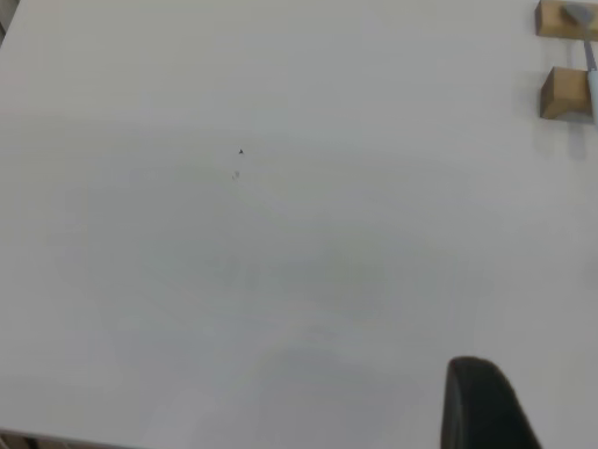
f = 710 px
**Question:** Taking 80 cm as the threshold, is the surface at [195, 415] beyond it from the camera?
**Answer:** Nope.

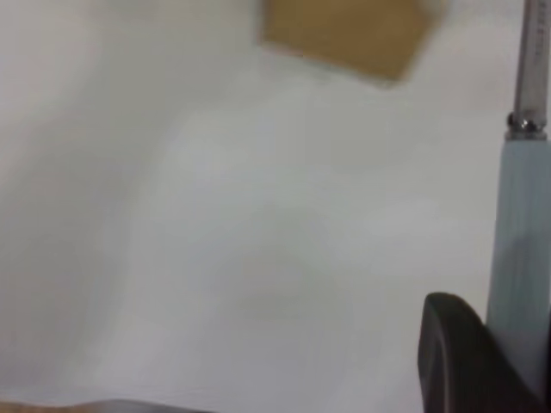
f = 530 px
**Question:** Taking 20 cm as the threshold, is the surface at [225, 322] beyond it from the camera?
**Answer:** Yep.

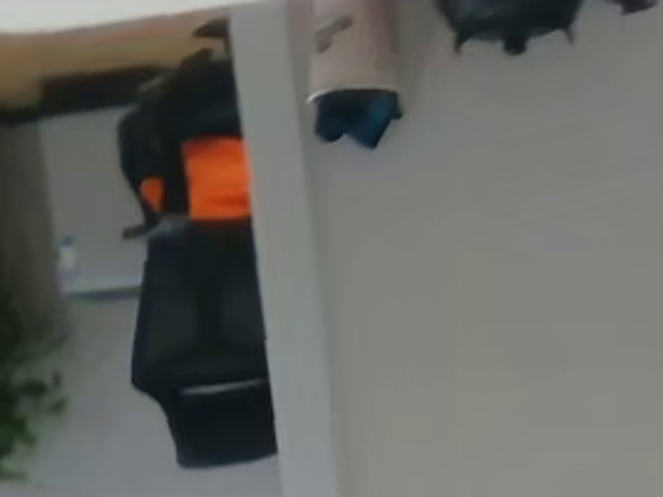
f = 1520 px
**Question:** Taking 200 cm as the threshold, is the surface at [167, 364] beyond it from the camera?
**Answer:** Yep.

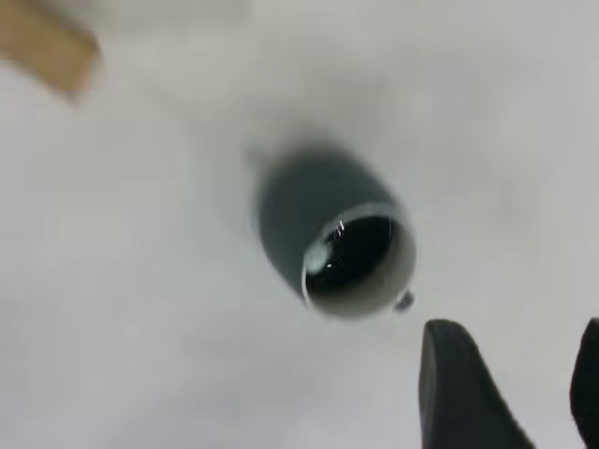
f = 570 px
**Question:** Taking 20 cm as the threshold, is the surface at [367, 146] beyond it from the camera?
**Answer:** Yep.

